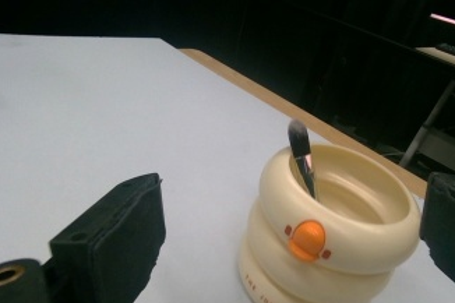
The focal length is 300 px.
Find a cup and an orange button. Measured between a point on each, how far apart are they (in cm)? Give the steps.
Cup: pixel (325, 247), depth ≈ 15.1 cm
Orange button: pixel (307, 240), depth ≈ 15.1 cm
Difference across the image ≈ 1.0 cm
Depth difference = 15.1 - 15.1 = 0.0 cm
Straight-line distance = √(difference across the image² + depth difference²) = √(1.0² + 0.0²) = 1.0 cm
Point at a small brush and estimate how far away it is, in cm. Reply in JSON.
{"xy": [296, 129], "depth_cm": 19.1}
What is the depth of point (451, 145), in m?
1.524
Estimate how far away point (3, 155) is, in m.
0.264
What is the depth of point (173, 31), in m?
1.327
